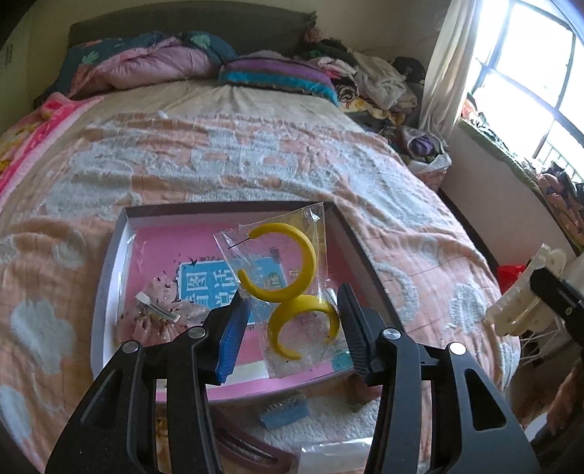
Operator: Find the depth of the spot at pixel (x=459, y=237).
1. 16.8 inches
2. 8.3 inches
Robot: 1
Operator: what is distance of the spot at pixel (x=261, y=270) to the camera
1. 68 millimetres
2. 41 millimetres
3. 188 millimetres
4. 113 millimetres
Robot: 4
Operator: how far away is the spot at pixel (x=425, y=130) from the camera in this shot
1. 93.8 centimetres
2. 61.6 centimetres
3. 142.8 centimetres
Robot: 3
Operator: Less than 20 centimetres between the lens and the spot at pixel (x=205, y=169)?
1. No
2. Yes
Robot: 1
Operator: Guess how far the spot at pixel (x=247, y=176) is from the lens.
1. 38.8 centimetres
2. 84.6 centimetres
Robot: 1
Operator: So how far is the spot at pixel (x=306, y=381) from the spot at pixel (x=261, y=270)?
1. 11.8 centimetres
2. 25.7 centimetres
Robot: 1
